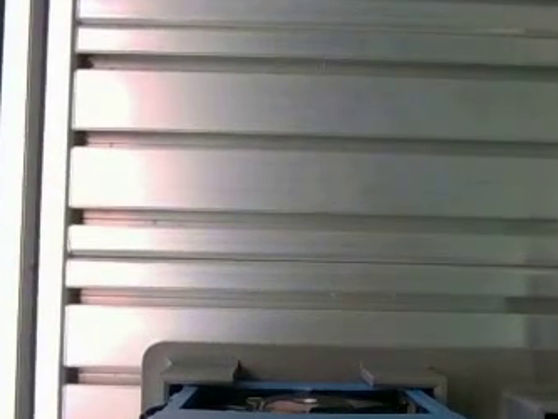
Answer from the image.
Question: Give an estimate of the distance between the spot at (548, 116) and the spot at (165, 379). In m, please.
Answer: About 0.230m apart.

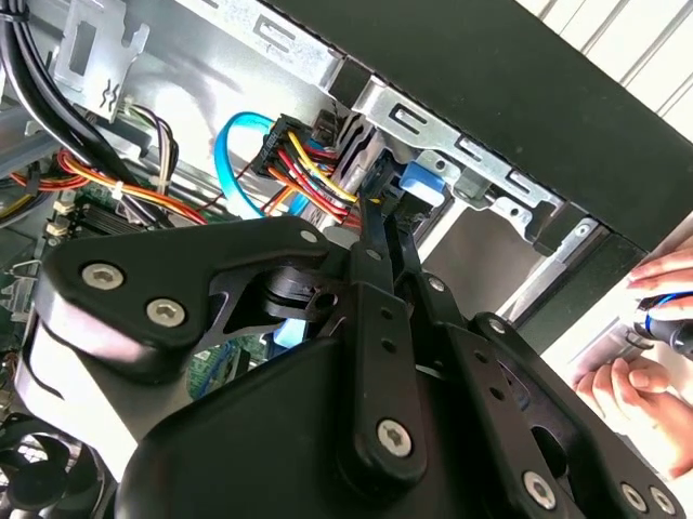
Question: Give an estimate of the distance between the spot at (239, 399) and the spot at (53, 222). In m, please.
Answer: About 0.308m apart.

